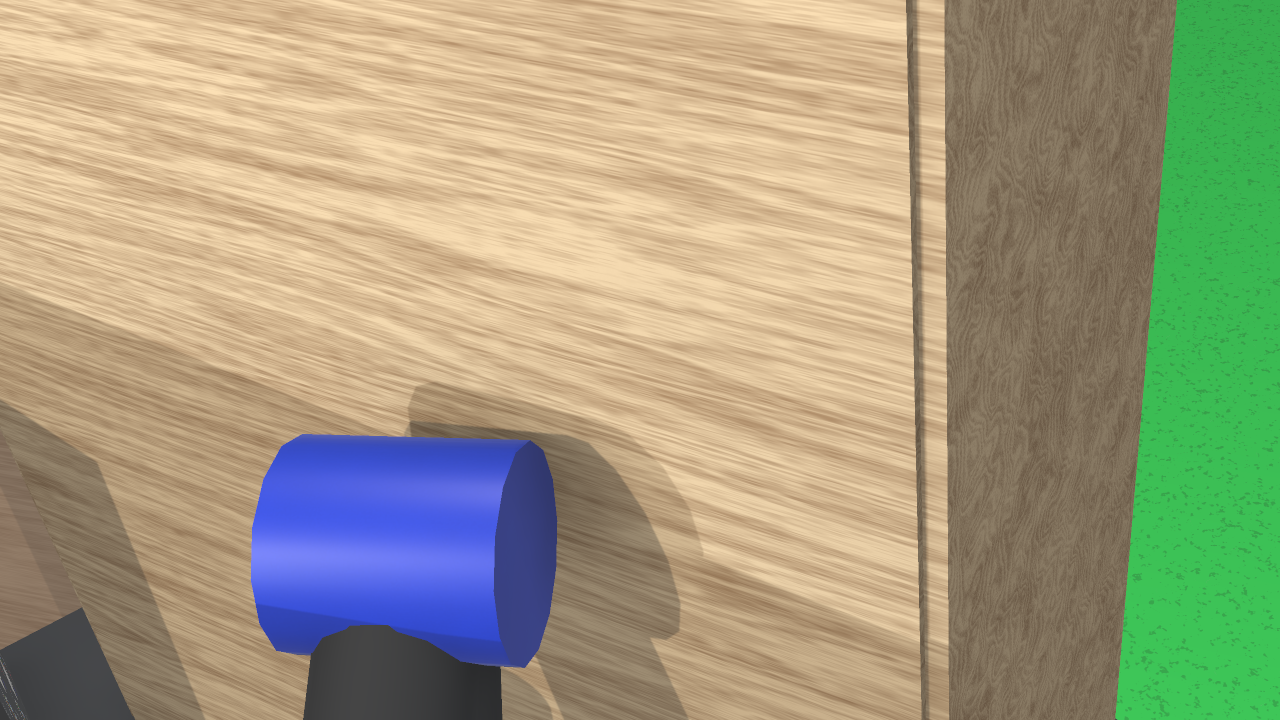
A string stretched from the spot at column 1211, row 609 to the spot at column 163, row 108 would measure 61 inches.
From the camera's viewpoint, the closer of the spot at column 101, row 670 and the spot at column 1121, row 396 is the spot at column 1121, row 396.
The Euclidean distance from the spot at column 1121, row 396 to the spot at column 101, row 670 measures 24 inches.
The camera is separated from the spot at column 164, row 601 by 31 inches.
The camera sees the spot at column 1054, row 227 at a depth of 20 inches.
